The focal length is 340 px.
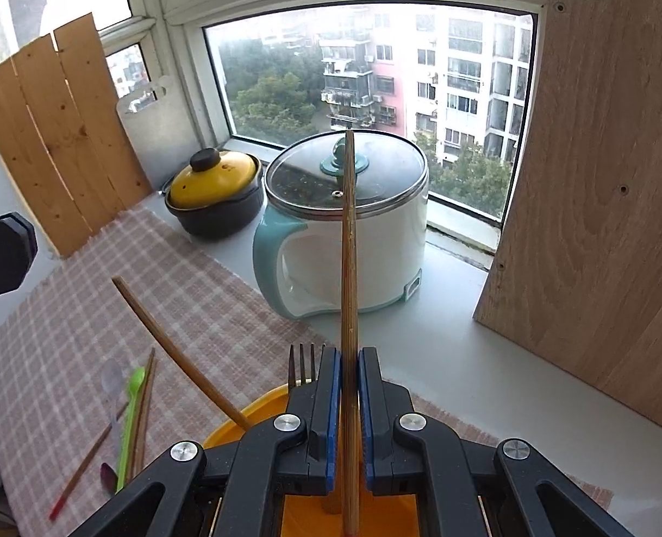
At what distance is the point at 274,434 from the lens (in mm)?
73

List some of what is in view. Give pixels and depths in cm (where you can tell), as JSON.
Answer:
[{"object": "bamboo chopstick", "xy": [349, 258]}, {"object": "fork", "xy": [303, 364]}, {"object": "slatted board", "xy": [57, 139]}, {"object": "yellow-lidded clay pot", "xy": [212, 193], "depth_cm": 45.7}, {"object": "clear spoon", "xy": [112, 389]}, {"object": "large wooden board", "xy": [644, 237]}]

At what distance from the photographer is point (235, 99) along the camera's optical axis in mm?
654

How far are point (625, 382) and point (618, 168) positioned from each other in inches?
8.85

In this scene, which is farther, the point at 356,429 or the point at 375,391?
the point at 356,429

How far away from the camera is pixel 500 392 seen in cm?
29.2

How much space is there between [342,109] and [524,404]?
0.48 meters

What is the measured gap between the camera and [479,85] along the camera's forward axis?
1.053 feet

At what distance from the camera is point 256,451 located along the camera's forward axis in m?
0.07

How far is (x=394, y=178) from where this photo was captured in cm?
30.3

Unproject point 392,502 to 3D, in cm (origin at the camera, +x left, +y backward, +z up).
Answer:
(-5.0, -23.4, -20.2)

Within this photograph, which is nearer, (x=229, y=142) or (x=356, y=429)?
(x=356, y=429)

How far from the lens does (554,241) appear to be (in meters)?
0.24

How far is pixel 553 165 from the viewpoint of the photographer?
213 mm

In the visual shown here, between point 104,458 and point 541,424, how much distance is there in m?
0.48

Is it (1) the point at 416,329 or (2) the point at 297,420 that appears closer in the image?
(2) the point at 297,420

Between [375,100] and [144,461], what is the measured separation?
21.65 inches

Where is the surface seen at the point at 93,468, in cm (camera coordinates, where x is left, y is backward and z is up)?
(28.8, -26.9, -23.6)
